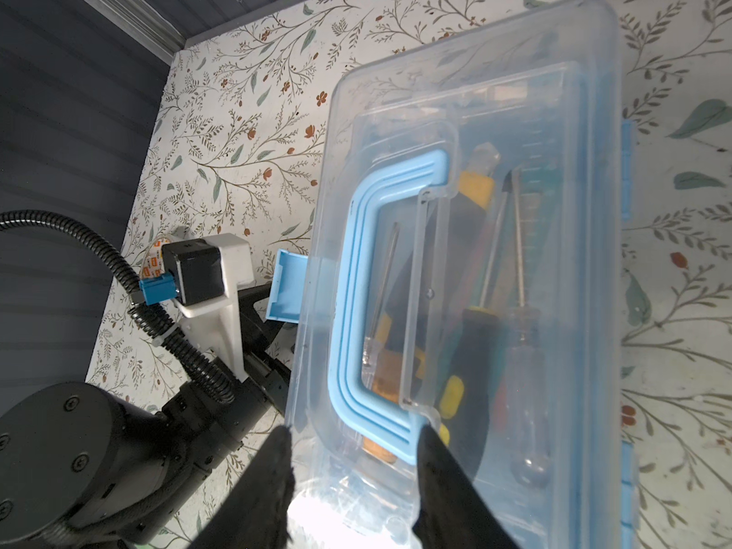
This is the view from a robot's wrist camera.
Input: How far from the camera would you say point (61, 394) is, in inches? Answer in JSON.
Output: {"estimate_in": 5.7}
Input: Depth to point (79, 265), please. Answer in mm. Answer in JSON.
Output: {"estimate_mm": 524}
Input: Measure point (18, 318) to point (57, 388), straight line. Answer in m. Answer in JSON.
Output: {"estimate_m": 0.515}
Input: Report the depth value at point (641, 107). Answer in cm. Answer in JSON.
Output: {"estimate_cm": 21.9}
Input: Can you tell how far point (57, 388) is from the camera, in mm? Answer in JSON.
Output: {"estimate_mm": 145}
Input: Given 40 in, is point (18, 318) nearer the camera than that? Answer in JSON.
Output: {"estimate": true}
